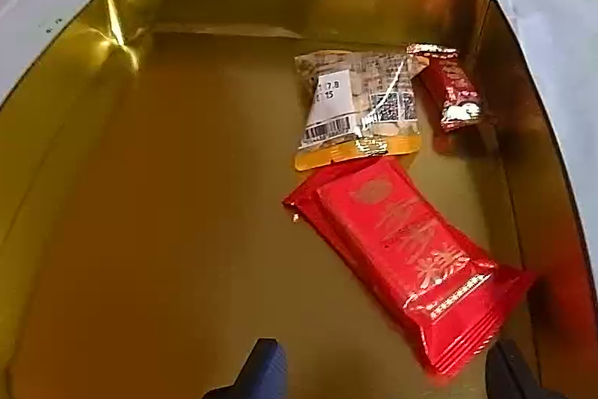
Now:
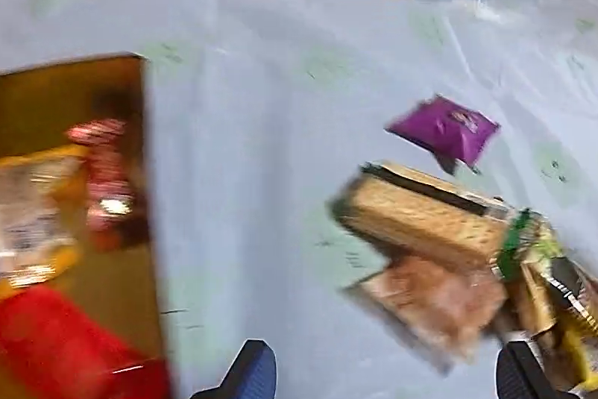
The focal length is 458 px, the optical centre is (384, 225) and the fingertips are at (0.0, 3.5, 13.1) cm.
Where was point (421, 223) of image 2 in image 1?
out of view
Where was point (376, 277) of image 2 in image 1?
out of view
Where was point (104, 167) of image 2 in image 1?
[453, 77]
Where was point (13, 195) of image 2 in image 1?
[375, 67]
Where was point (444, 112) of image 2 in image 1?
out of view
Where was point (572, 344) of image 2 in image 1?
out of view
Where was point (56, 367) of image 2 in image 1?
[411, 239]
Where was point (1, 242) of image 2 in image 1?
[356, 106]
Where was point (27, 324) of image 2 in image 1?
[382, 190]
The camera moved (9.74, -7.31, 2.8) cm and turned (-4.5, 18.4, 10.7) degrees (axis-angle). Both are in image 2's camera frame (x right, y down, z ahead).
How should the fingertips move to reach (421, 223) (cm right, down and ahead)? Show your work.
Same point in image 1: out of view, so can't triangulate
Depth ≈ 25.7 cm
Right of the camera = (x − centre x) × depth / focal length = (421 − 384) × 25.7 / 458 = 2.1 cm
Down from the camera = (y − centre y) × depth / focal length = (223 − 225) × 25.7 / 458 = -0.1 cm
From the fingertips = (right, down, depth) − fingertips = (2.1, -0.1, 25.7) − (0.0, 3.5, 13.1) = (2.1, -3.6, 12.6) cm
Would closing now pinch that exact spot? no
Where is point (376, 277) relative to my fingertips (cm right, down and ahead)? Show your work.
Same point in image 1: out of view, so can't triangulate
Depth ≈ 25.2 cm
Right of the camera = (x − centre x) × depth / focal length = (376 − 384) × 25.2 / 458 = -0.4 cm
Down from the camera = (y − centre y) × depth / focal length = (277 − 225) × 25.2 / 458 = 2.9 cm
From the fingertips = (right, down, depth) − fingertips = (-0.4, 2.9, 25.2) − (0.0, 3.5, 13.1) = (-0.4, -0.6, 12.1) cm
Would closing now pinch that exact spot? no
